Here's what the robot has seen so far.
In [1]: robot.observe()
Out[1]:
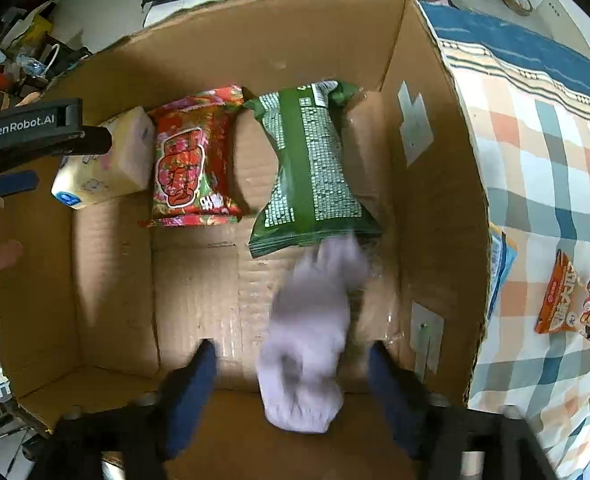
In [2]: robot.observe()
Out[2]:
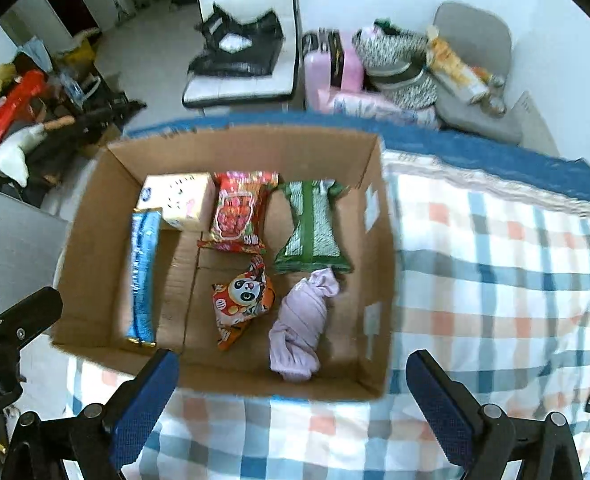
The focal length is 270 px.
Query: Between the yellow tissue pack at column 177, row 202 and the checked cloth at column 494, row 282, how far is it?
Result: distance from the checked cloth at column 494, row 282 to the yellow tissue pack at column 177, row 202 is roughly 41.9 cm
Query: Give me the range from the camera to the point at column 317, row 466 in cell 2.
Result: The point at column 317, row 466 in cell 2 has a depth from the camera of 23.0 cm.
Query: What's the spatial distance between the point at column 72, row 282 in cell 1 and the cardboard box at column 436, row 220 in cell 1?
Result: Between the point at column 72, row 282 in cell 1 and the cardboard box at column 436, row 220 in cell 1, the distance is 32.9 cm.
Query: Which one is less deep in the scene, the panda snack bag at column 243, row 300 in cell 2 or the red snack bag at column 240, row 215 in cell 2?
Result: In the depth comparison of the panda snack bag at column 243, row 300 in cell 2 and the red snack bag at column 240, row 215 in cell 2, the closer one is the panda snack bag.
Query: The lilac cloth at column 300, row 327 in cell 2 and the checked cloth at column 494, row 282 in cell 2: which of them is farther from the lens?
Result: Of the lilac cloth at column 300, row 327 in cell 2 and the checked cloth at column 494, row 282 in cell 2, the one with the larger depth is the checked cloth.
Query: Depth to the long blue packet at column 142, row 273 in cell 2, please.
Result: The long blue packet at column 142, row 273 in cell 2 sits 28.1 cm from the camera.
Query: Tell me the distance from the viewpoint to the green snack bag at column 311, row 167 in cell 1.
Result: The green snack bag at column 311, row 167 in cell 1 sits 14.5 cm from the camera.
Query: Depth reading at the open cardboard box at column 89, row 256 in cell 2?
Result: In camera coordinates, the open cardboard box at column 89, row 256 in cell 2 has a depth of 26.6 cm.
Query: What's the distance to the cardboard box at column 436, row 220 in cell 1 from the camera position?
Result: The image puts the cardboard box at column 436, row 220 in cell 1 at a depth of 12.3 cm.
